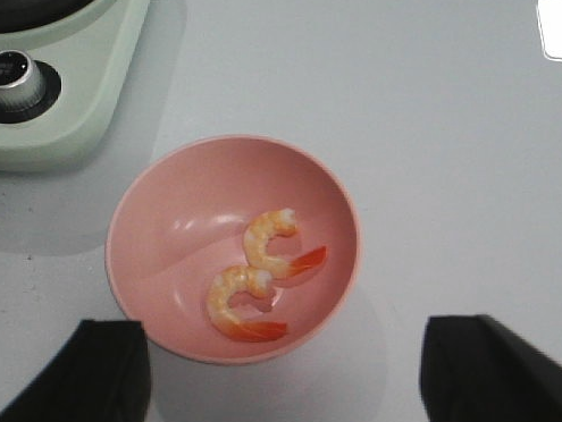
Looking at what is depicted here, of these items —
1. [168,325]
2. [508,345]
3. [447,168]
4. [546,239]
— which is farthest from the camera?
[447,168]

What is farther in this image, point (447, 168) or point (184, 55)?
point (184, 55)

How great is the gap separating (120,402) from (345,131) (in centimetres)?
33.7

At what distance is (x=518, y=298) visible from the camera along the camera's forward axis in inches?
13.50

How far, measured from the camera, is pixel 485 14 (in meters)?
0.465

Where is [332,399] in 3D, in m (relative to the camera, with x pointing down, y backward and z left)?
(0.105, -0.314, -0.028)

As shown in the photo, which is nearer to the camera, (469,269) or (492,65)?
(469,269)

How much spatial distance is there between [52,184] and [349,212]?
20.7cm

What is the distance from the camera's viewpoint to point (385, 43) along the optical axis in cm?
44.9

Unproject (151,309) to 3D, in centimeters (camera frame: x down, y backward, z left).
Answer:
(5.3, -30.0, 7.0)

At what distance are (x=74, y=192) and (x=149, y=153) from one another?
57 millimetres

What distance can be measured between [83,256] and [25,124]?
0.088 metres

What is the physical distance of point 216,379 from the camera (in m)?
0.320

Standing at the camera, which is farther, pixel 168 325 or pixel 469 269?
pixel 469 269

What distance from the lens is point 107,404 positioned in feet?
0.267

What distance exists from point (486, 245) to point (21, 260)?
0.970 ft

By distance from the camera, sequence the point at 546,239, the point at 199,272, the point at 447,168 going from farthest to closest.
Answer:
the point at 447,168 > the point at 546,239 > the point at 199,272

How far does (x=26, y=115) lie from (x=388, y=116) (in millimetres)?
244

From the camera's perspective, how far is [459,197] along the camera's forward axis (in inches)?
14.87

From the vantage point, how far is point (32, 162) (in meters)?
0.340

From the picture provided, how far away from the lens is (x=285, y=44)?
1.468 feet

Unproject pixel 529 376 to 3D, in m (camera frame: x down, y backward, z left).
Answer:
(0.024, -0.083, -0.036)

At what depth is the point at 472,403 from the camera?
0.285 ft
